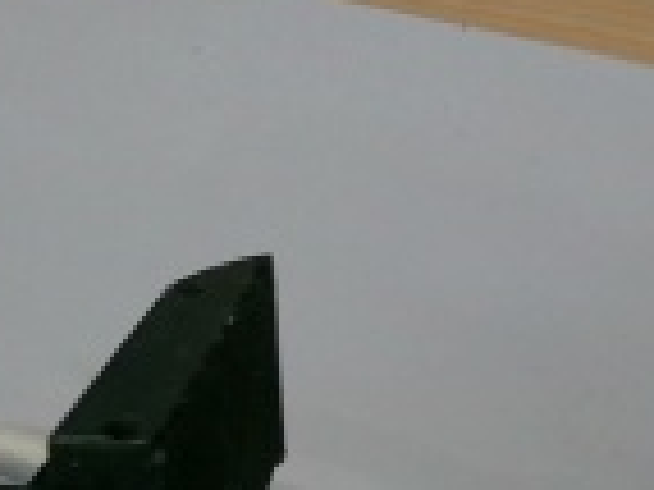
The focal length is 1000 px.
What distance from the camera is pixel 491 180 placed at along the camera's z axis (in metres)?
0.295

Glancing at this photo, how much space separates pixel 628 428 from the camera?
229 millimetres

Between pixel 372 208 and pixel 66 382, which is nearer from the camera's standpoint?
pixel 66 382

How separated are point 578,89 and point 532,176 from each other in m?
0.043

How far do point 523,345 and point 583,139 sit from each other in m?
0.082

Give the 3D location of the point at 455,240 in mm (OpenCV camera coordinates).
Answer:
(37, -1, 281)

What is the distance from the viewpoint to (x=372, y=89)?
33.4cm

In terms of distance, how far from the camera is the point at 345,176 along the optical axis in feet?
1.007

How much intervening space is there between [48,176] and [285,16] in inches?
4.15

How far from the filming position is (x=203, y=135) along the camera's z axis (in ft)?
1.090

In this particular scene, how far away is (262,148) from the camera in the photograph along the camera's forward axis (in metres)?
0.322

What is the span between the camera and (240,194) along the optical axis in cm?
30.9

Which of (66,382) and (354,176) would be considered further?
(354,176)

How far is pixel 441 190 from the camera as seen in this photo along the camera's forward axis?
0.974ft

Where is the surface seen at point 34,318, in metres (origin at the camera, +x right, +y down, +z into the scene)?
(-0.080, 0.020, 0.289)

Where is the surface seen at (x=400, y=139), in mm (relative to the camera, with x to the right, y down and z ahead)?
(24, -33, 315)

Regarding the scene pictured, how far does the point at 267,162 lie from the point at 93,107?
7.3 centimetres

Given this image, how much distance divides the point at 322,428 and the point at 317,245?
63 millimetres

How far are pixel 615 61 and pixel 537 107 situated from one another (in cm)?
3.4

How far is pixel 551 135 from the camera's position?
0.999ft
